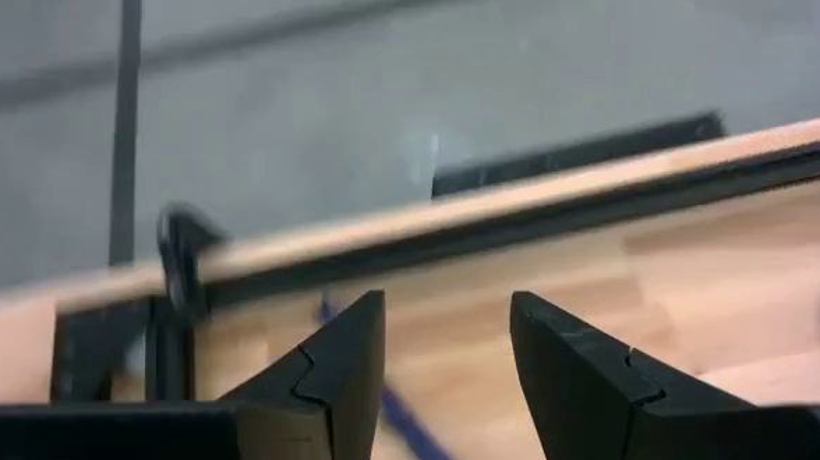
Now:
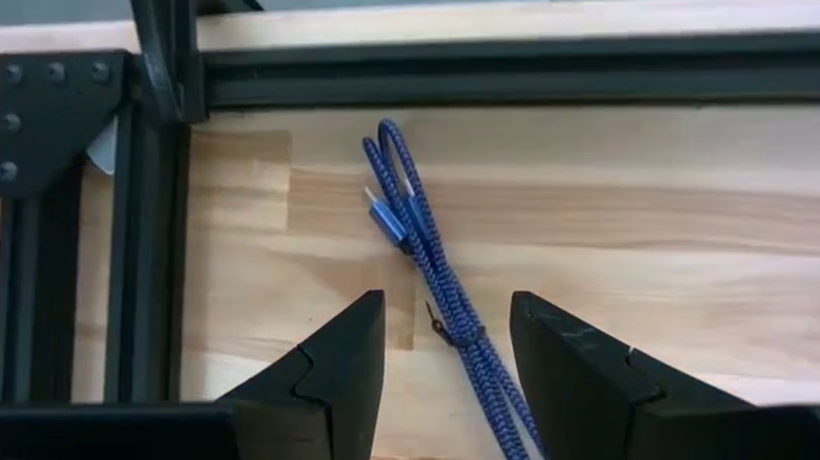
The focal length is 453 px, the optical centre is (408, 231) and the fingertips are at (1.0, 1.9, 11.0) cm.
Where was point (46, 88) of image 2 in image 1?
[94, 326]
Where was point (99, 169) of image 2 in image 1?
[127, 374]
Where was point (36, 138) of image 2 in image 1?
[87, 360]
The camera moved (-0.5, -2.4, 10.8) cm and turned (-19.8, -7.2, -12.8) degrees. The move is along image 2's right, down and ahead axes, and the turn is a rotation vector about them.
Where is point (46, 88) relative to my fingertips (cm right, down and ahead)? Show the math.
In image 1: (94, 326)
Lens distortion: small
Corrected for the turn = (94, 326) rotated by (19.8, 7.2, 12.8) degrees = (173, 106)
Disparity in x = 173 - 46 = 127 px
Pixels from centre = 173 - 408 = -235 px
Depth = (focal length * move right - pixels from centre * move ahead) / disparity = (453 * (-0.5) - (-235) * 10.8) / 127 = (-226.5 - (-2538)) / 127 = 2311.5 / 127 = 18.2 cm
Right of the camera ≈ -14.8 cm
Down from the camera ≈ -5.8 cm
From the fingertips = (right, down, depth) - fingertips = (-14.8, -5.8, 18.2) - (1.0, 1.9, 11.0) = (-15.8, -7.7, 7.2) cm
Between the fingers? no
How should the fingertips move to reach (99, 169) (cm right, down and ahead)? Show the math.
In image 1: (127, 374)
Lens distortion: small
Corrected for the turn = (127, 374) rotated by (19.8, 7.2, 12.8) degrees = (200, 157)
Disparity in x = 200 - 99 = 101 px
Pixels from centre = 200 - 408 = -208 px
Depth = (focal length * move right - pixels from centre * move ahead) / disparity = (453 * (-0.5) - (-208) * 10.8) / 101 = (-226.5 - (-2246.4)) / 101 = 2019.9 / 101 = 20.0 cm
Right of the camera ≈ -13.8 cm
Down from the camera ≈ -2.8 cm
From the fingertips = (right, down, depth) - fingertips = (-13.8, -2.8, 20.0) - (1.0, 1.9, 11.0) = (-14.8, -4.7, 9.0) cm
Between the fingers? no
